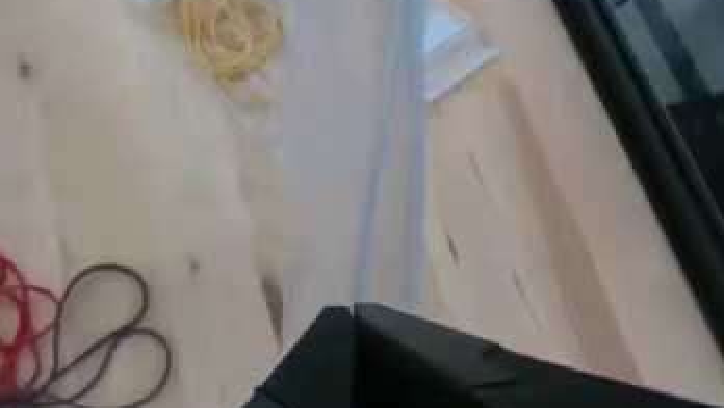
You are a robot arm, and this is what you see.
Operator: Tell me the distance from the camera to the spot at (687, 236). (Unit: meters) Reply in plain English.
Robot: It's roughly 0.380 m from the lens.
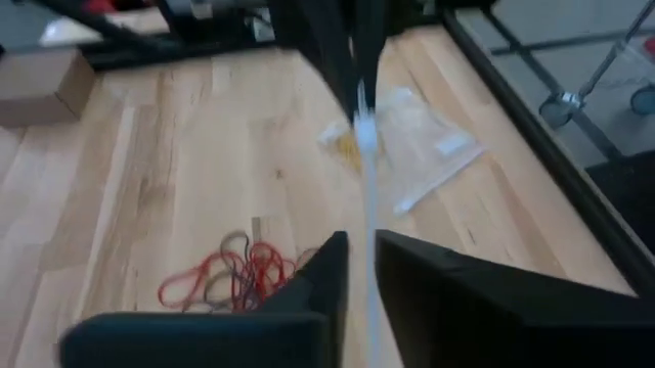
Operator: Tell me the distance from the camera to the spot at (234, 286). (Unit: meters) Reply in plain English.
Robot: It's roughly 0.330 m from the lens.
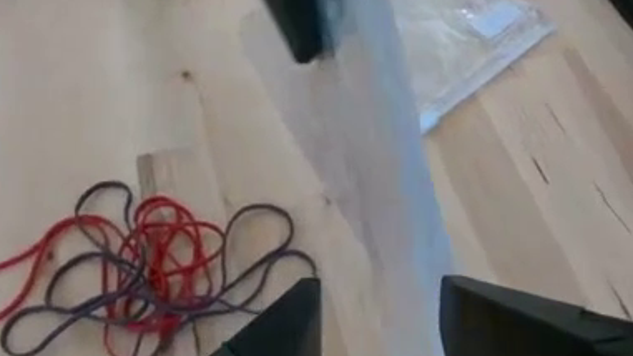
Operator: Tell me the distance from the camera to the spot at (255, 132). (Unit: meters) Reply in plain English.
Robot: It's roughly 0.333 m from the lens.
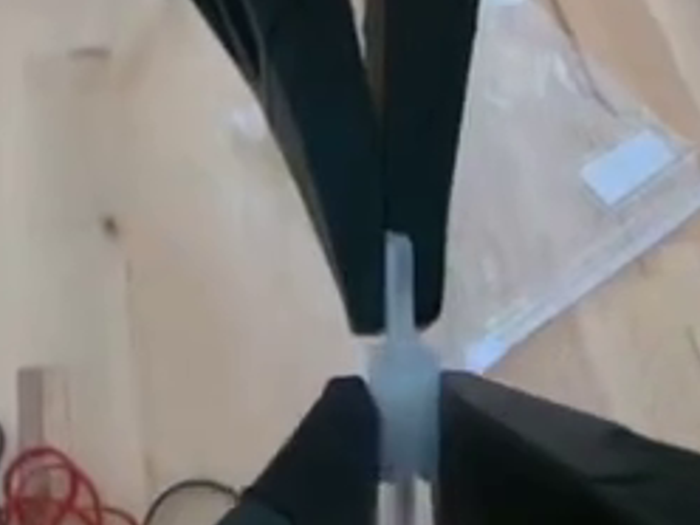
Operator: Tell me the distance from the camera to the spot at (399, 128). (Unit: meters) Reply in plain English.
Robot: It's roughly 0.110 m from the lens.
